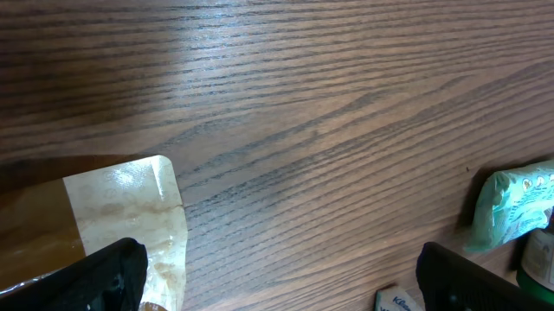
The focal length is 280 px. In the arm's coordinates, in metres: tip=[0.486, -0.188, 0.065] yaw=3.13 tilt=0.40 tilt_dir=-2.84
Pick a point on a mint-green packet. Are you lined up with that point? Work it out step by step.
Mint-green packet: at (516, 197)
Going straight down, the gripper lands at: (229, 178)
Error right in the picture ~ 0.227 m
Error up in the picture ~ -0.040 m
Picture right, in the arm's axes = (cos(yaw), sin(yaw)) = (cos(3.13), sin(3.13)) = (-1.000, 0.012)
Picture up, in the arm's axes = (-sin(yaw), cos(yaw)) = (-0.012, -1.000)
Move = error right * picture right + error up * picture up = 0.227 * (-1.000, 0.012) + (-0.040) * (-0.012, -1.000) = (-0.227, 0.043) m
New position = tip + move = (0.486, -0.188) + (-0.227, 0.043) = (0.259, -0.145) m
Distance to move = sqrt((-0.227)**2 + 0.043**2) = 0.231 m
Lined up (within 0.02 m)? 0.231 >= 0.02, so no
